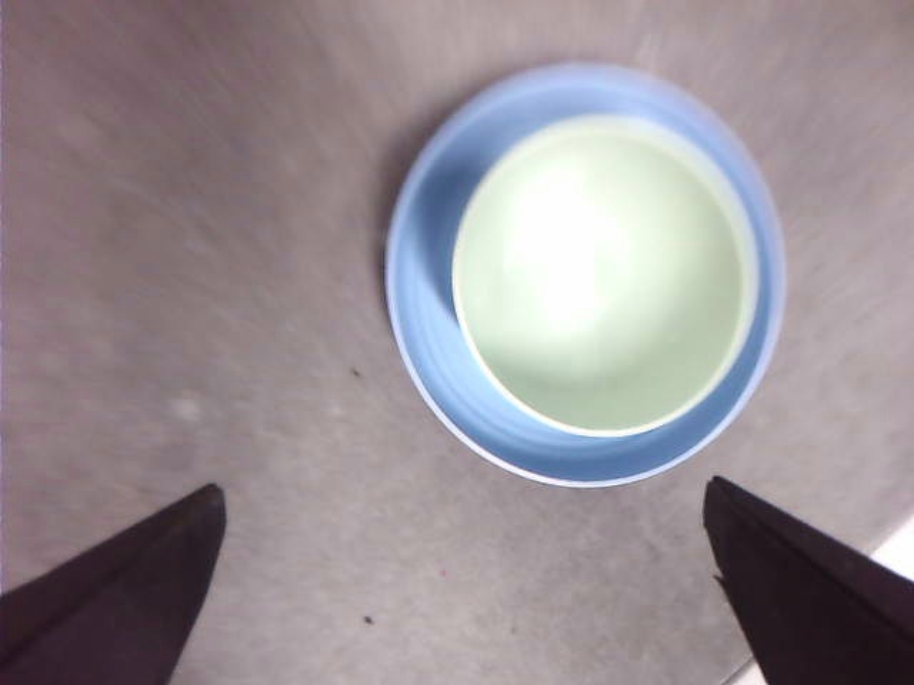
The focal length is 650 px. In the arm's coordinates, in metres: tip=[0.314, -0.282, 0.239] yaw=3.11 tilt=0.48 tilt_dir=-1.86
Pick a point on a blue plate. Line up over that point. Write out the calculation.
Blue plate: pixel (537, 99)
Spot straight below the gripper: (416, 445)
Error right in the picture ≈ 0.061 m
Error up in the picture ≈ 0.175 m
Picture right, in the arm's axes = (cos(yaw), sin(yaw)) = (cos(3.11), sin(3.11)) = (-1.000, 0.032)
Picture up, in the arm's axes = (-sin(yaw), cos(yaw)) = (-0.032, -1.000)
Move = error right × picture right + error up × picture up = 0.061 × (-1.000, 0.032) + 0.175 × (-0.032, -1.000) = (-0.067, -0.173) m
New position = tip + move = (0.314, -0.282) + (-0.067, -0.173) = (0.247, -0.455) m
Length of the move = √((-0.067)² + (-0.173)²) = 0.186 m
Lined up before moving (within 0.02 m)? 0.186 ≥ 0.02, so no
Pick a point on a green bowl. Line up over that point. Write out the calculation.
Green bowl: pixel (604, 277)
Spot straight below the gripper: (416, 445)
Error right in the picture ≈ 0.099 m
Error up in the picture ≈ 0.086 m
Picture right, in the arm's axes = (cos(yaw), sin(yaw)) = (cos(3.11), sin(3.11)) = (-1.000, 0.032)
Picture up, in the arm's axes = (-sin(yaw), cos(yaw)) = (-0.032, -1.000)
Move = error right × picture right + error up × picture up = 0.099 × (-1.000, 0.032) + 0.086 × (-0.032, -1.000) = (-0.102, -0.083) m
New position = tip + move = (0.314, -0.282) + (-0.102, -0.083) = (0.212, -0.365) m
Length of the move = √((-0.102)² + (-0.083)²) = 0.132 m
Lined up before moving (within 0.02 m)? 0.132 ≥ 0.02, so no
